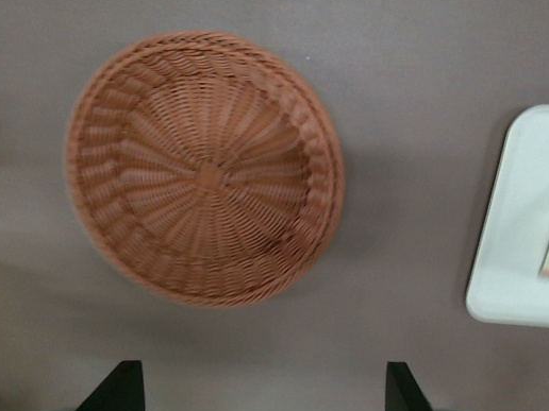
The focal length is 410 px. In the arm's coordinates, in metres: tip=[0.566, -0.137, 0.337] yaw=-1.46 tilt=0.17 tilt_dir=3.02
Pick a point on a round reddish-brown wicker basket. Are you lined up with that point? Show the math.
Round reddish-brown wicker basket: pixel (204, 161)
Where the gripper would land: (297, 189)
Offset right in the image ~ -0.104 m
Offset up in the image ~ 0.032 m
Image right, in the arm's axes = (cos(yaw), sin(yaw)) = (cos(-1.46), sin(-1.46)) = (0.111, -0.994)
Image up, in the arm's axes = (-sin(yaw), cos(yaw)) = (0.994, 0.111)
Move = offset right * image right + offset up * image up = -0.104 * (0.111, -0.994) + 0.032 * (0.994, 0.111) = (0.020, 0.107) m
New position = tip + move = (0.566, -0.137) + (0.020, 0.107) = (0.586, -0.030) m
Distance to move = sqrt(0.020**2 + 0.107**2) = 0.109 m
Lined up (within 0.02 m)? 0.109 >= 0.02, so no
